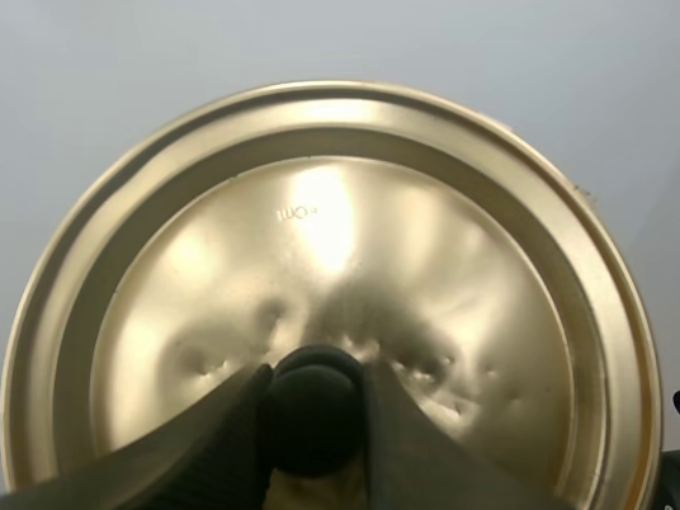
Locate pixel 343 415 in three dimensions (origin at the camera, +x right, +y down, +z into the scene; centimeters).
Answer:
(0.1, 3.7, 11.2)

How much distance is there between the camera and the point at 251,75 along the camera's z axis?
1.433 ft

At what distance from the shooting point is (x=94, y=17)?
0.413 meters

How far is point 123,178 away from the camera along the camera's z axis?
14.6 centimetres

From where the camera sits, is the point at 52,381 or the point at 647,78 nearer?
the point at 52,381

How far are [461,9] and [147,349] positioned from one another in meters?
0.417

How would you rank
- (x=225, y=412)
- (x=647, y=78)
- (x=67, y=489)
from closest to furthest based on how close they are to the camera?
(x=67, y=489) < (x=225, y=412) < (x=647, y=78)

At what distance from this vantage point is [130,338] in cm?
15.0

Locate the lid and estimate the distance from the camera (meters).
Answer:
[336, 237], 0.145 meters

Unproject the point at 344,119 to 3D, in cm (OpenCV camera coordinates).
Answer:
(0.1, -3.8, 14.1)

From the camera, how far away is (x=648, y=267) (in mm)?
511

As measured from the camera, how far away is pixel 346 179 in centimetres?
14.7

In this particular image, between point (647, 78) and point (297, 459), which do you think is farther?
point (647, 78)

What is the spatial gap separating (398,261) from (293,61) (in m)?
0.345

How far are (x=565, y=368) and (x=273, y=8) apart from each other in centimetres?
39.7

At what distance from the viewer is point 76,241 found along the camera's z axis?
14.6 centimetres

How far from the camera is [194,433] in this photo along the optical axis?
86 millimetres

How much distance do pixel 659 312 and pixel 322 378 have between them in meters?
0.546
